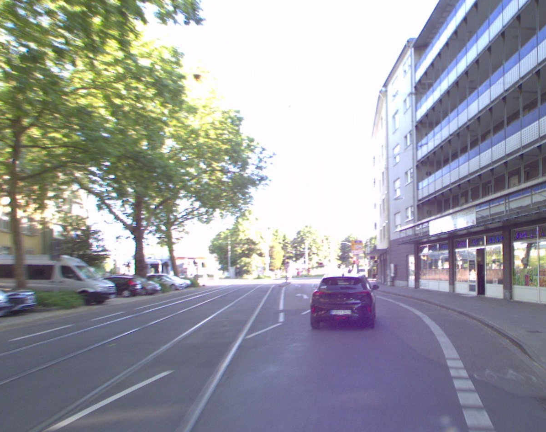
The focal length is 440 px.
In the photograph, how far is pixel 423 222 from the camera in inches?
978

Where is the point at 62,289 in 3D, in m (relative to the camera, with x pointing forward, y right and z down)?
(24.56, -10.42, 3.83)

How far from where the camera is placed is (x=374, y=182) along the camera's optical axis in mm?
56186

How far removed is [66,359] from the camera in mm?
8763

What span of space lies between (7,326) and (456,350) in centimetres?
1477

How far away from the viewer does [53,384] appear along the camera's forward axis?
22.0 feet

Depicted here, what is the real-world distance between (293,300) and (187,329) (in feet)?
40.2

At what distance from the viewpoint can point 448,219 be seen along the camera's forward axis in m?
21.1

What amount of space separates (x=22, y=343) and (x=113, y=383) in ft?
19.4

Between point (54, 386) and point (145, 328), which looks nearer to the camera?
point (54, 386)

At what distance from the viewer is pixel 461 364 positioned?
263 inches

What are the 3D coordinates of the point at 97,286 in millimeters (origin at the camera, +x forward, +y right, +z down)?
(24602, -8767, 3734)

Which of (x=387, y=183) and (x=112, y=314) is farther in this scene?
(x=387, y=183)

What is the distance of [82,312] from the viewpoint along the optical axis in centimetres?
2074

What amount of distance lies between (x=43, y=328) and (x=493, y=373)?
13505 mm

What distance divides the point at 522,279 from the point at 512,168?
6.66 metres

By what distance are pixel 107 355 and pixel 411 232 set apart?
87.7 feet

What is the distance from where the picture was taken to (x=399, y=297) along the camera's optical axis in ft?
80.6

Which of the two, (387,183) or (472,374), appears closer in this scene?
(472,374)

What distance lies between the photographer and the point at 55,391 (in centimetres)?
621

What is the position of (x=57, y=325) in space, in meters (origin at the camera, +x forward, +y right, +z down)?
(15.41, -6.76, 3.58)

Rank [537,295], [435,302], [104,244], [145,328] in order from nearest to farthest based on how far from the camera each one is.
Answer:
[145,328] → [537,295] → [435,302] → [104,244]

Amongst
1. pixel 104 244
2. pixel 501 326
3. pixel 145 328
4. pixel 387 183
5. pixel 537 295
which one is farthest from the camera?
pixel 104 244
